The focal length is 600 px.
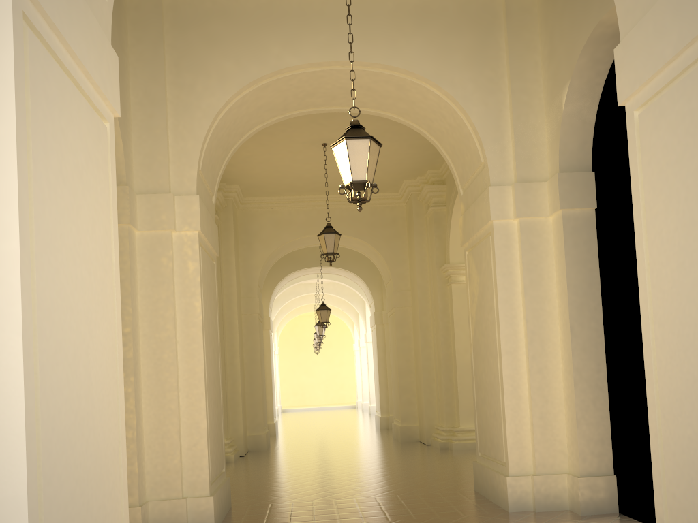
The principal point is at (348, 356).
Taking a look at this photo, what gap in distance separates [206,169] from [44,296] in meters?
5.32

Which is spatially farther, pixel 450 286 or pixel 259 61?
pixel 450 286

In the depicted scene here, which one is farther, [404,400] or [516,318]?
[404,400]

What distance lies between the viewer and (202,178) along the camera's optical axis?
7.63m

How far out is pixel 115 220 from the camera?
398 cm

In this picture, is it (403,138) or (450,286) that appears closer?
(403,138)

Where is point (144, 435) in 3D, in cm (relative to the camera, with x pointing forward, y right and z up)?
(690, -236, -91)

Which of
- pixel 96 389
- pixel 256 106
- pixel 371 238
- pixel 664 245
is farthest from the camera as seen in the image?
pixel 371 238

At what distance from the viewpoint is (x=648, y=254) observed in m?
4.10

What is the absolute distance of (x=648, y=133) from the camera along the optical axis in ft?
13.2

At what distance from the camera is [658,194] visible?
395cm

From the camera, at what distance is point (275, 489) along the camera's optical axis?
965 cm

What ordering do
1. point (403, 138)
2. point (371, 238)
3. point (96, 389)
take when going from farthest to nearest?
point (371, 238) → point (403, 138) → point (96, 389)

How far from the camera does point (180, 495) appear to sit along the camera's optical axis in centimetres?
689

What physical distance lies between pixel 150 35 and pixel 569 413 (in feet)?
22.1

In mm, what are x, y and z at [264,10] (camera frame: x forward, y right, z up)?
(7316, -1040, 4246)

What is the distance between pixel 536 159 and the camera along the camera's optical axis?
7359 millimetres

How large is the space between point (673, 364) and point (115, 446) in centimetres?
362

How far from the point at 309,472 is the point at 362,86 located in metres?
6.76

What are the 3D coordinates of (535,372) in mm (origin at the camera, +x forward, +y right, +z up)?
(7239, 2261, -188)

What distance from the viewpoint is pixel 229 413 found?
14447 mm

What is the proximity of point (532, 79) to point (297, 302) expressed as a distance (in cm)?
2623

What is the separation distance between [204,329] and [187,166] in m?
1.97
